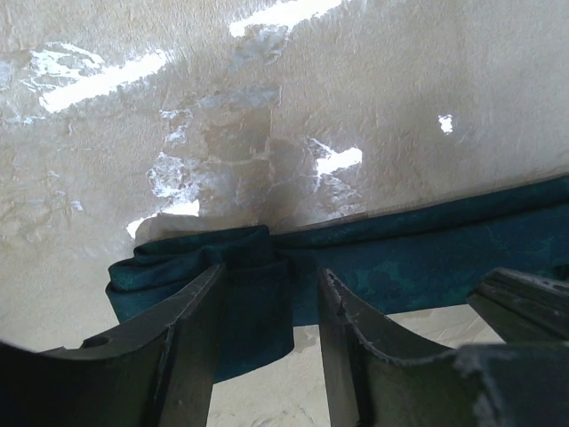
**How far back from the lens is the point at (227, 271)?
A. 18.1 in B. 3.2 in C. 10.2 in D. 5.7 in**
D

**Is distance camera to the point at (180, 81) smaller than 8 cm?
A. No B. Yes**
A

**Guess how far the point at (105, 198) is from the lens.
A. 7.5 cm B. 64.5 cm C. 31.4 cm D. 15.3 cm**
D

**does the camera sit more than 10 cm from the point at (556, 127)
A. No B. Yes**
B

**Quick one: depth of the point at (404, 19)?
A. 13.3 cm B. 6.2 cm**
A

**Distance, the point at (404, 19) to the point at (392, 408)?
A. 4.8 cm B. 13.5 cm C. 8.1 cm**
B

